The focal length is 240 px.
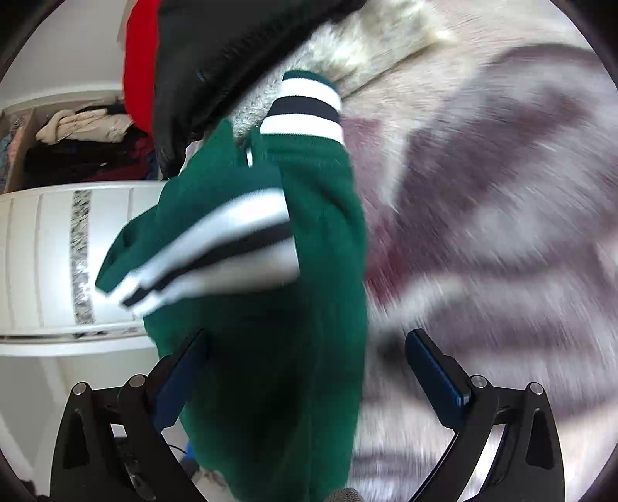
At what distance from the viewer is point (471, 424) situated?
44 millimetres

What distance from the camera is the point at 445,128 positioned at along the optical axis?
0.366 feet

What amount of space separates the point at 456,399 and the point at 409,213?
10.9 cm

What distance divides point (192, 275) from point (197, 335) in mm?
32

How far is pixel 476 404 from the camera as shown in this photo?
0.052 m

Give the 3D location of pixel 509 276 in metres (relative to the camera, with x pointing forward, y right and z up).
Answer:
(0.090, 0.105, -0.007)

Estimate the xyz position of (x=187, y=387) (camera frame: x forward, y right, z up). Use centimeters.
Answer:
(8.5, -5.1, -5.4)

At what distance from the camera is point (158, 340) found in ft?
0.425

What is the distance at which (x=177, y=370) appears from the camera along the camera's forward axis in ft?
0.260

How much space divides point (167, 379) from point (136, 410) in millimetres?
21

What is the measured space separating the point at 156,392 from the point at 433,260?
148mm

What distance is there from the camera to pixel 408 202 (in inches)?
5.36

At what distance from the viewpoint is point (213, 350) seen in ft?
0.373

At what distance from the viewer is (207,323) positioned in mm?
118

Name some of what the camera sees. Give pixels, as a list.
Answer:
- white wardrobe (46,263)
- black garment (232,50)

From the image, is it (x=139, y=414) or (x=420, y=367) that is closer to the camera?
(x=139, y=414)
